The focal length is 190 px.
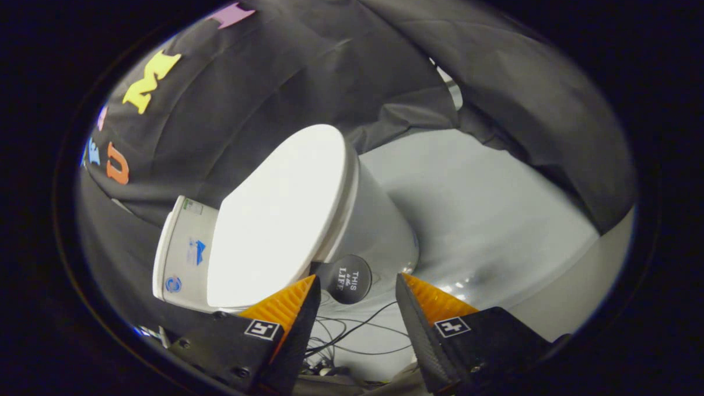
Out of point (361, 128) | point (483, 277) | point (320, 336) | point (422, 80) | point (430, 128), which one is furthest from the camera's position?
point (361, 128)

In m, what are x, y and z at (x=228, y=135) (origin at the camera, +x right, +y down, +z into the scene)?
(-0.587, -0.347, 0.702)

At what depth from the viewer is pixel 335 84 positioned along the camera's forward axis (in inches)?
26.42

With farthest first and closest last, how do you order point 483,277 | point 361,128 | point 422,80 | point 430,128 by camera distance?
point 361,128 → point 430,128 → point 422,80 → point 483,277

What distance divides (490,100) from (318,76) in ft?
2.17

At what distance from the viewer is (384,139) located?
0.84 m

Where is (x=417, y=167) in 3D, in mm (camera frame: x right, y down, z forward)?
(233, -128, 633)

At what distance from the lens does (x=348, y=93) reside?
71.2 cm

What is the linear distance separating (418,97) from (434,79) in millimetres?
130

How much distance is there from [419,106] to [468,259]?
0.70 meters

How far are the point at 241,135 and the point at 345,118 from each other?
510 millimetres

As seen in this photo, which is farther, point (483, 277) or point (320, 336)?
point (320, 336)

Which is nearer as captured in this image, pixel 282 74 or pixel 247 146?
pixel 282 74

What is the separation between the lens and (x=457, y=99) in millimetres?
670

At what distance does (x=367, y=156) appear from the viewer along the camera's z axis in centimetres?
82.1

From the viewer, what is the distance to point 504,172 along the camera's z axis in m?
0.43

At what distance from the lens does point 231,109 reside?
60.9 cm

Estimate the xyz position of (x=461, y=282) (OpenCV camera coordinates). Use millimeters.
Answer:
(259, 229, 346)

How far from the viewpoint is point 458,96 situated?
0.67 meters

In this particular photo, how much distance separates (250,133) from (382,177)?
2.158 feet

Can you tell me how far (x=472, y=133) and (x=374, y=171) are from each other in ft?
1.43

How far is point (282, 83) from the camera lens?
0.61 m

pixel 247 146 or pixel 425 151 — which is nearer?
pixel 425 151
